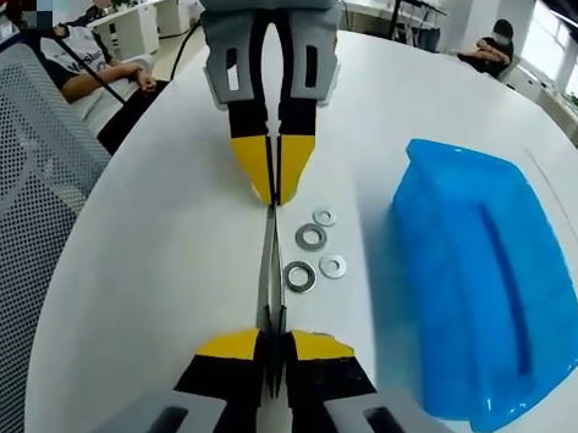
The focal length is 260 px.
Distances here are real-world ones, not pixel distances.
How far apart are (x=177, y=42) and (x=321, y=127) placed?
3886 millimetres

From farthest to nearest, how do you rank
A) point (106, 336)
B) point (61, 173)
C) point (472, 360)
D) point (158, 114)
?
point (158, 114), point (61, 173), point (106, 336), point (472, 360)

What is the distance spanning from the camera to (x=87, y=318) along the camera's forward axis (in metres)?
0.111

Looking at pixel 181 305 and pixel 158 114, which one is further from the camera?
pixel 158 114

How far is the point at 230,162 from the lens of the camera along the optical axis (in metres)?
0.197

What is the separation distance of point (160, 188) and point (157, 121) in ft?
0.341

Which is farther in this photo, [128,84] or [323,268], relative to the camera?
[128,84]

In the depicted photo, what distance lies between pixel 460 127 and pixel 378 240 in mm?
251

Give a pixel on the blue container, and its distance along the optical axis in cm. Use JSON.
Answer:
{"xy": [484, 283], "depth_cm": 14.3}

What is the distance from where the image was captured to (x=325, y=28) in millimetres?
121

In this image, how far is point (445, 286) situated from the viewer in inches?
4.21

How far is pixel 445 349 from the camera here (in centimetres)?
9.6

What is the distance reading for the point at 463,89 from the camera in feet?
1.286

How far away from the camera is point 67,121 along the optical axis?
0.152m

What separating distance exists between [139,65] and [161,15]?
337.2 cm

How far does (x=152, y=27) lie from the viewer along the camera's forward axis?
2.301 meters

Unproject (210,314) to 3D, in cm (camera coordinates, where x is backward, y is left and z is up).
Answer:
(-12.6, 4.1, -5.2)

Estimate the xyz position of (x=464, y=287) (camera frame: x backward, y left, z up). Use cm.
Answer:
(-9.1, -7.7, -3.1)
